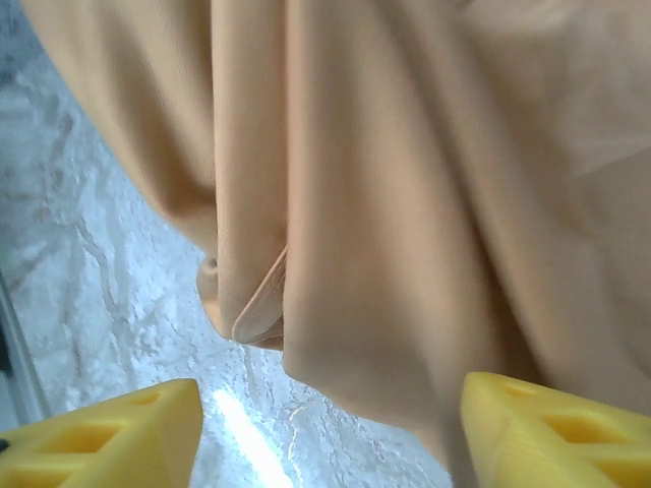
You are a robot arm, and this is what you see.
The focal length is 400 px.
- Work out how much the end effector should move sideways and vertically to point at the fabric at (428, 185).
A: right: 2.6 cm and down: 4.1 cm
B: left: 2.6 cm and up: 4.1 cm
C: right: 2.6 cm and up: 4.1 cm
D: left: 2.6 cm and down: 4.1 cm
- C: right: 2.6 cm and up: 4.1 cm
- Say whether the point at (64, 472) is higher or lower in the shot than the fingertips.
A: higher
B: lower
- B: lower
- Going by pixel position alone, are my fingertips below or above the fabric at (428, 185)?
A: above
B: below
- B: below
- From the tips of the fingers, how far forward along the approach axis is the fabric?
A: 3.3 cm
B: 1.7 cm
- A: 3.3 cm
